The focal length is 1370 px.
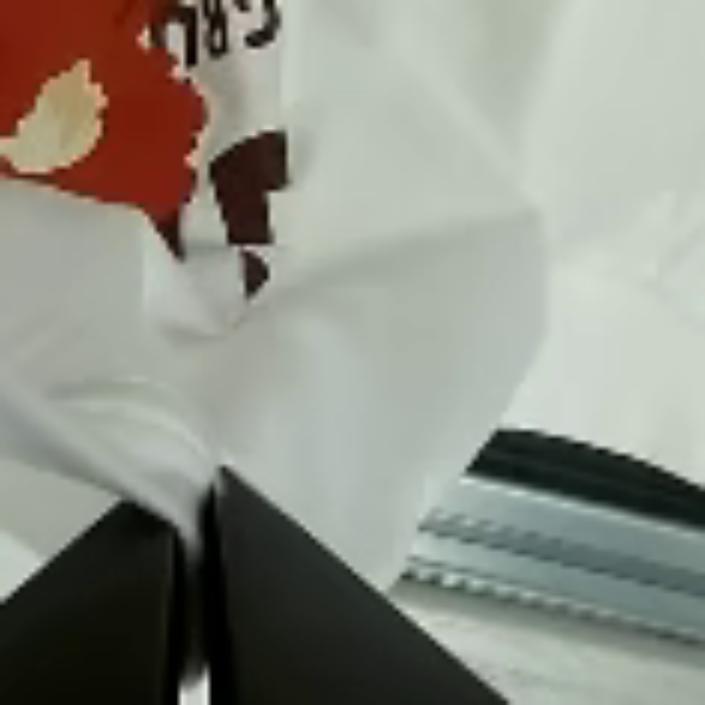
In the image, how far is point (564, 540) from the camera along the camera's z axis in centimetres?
43.4

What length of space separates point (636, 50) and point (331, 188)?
8.9 centimetres

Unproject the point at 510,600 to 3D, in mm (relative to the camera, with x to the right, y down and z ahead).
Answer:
(49, 78, 438)

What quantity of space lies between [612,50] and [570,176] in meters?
0.03

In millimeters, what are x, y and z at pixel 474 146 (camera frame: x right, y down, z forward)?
(31, -53, 357)

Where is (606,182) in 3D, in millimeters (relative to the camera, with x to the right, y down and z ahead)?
(68, -46, 380)

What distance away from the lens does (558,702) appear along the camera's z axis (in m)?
0.45

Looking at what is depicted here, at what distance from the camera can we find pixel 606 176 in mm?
379

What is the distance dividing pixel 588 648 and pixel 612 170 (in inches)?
6.21

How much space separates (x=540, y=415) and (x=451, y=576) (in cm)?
6.3

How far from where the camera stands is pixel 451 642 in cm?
43.6

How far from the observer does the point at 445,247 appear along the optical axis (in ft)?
1.17

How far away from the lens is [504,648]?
1.447 ft

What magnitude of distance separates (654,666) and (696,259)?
13.8cm

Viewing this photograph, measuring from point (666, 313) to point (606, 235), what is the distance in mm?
31

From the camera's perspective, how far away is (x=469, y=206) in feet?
1.18

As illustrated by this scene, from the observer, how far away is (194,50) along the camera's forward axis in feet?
1.05

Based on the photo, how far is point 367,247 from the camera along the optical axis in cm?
35.1
